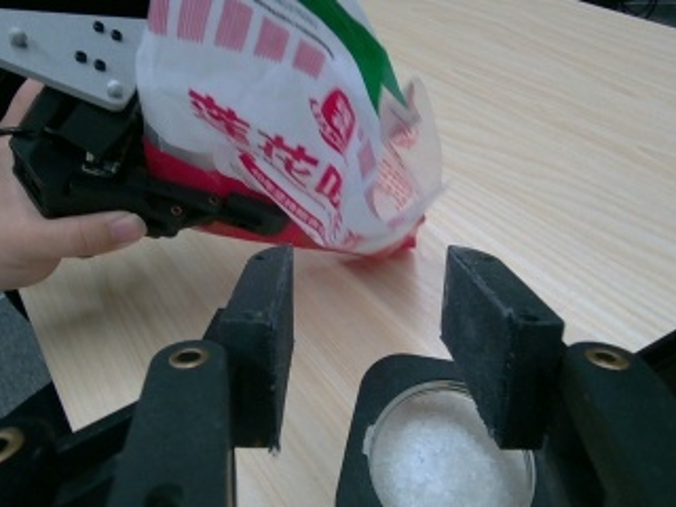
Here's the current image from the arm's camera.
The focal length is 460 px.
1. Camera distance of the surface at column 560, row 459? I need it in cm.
7.1 cm
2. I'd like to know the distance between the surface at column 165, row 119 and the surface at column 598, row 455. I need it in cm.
18.6 cm
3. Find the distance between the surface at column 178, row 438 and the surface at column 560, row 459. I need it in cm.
5.7 cm
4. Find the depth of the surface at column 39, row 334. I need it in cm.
32.0 cm
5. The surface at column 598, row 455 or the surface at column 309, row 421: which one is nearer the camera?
the surface at column 598, row 455
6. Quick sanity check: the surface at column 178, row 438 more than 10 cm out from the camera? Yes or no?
no
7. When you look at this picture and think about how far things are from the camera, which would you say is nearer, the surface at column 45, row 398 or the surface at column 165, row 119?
the surface at column 165, row 119
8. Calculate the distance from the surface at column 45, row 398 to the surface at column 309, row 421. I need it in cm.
27.0 cm
